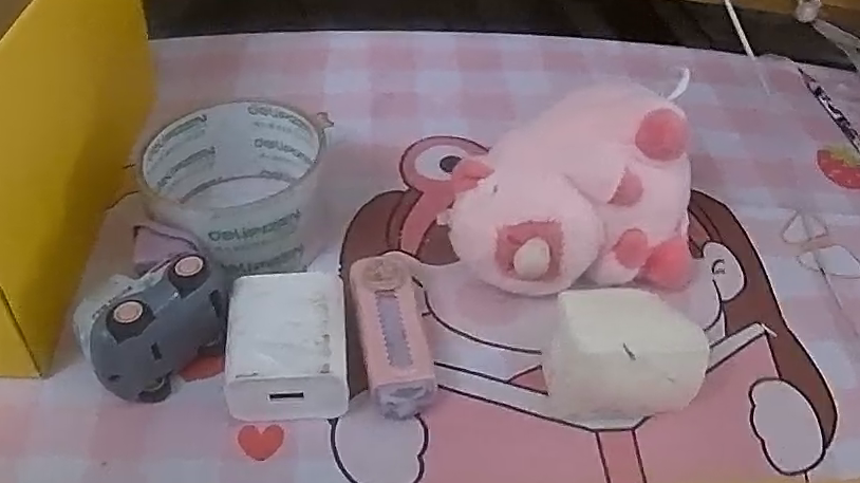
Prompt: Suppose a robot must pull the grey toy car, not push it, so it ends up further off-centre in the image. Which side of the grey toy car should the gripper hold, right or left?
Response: left

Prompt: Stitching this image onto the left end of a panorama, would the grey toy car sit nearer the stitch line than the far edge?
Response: no

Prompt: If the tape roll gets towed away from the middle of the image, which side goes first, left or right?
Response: left

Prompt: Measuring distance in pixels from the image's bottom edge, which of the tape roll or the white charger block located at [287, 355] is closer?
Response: the white charger block

